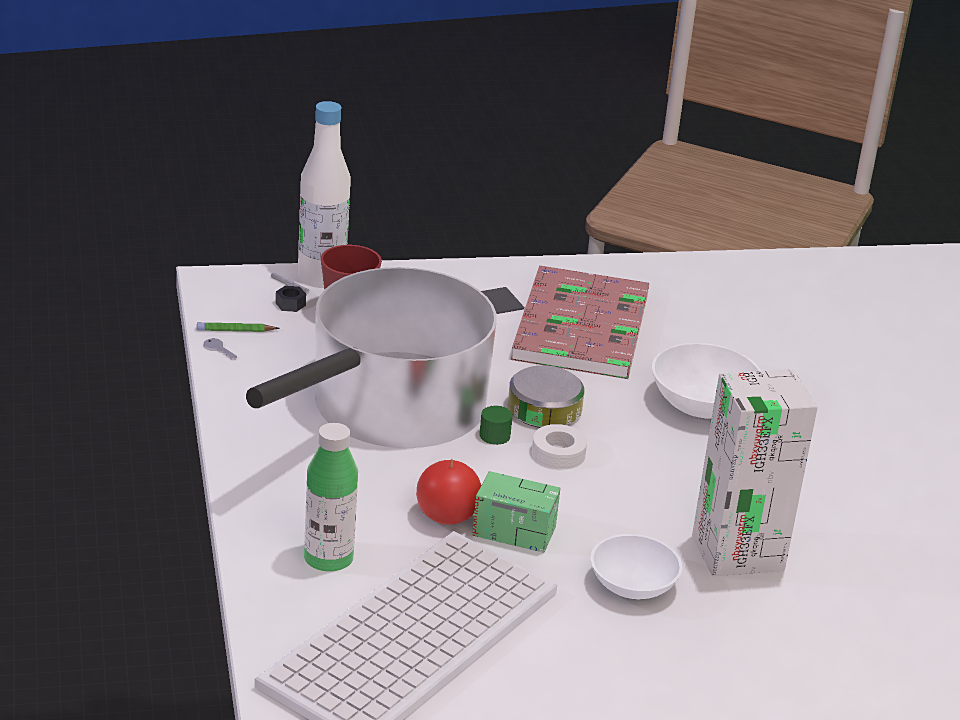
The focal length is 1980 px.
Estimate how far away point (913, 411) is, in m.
2.31
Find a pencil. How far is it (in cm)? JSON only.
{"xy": [234, 327], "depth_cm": 234.0}
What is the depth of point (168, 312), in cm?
402.9
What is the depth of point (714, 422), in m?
1.99
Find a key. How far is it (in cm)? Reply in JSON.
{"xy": [218, 347], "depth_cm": 230.6}
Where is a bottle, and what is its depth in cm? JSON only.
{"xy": [331, 501], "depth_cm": 193.0}
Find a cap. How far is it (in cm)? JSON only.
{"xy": [496, 425], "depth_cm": 217.4}
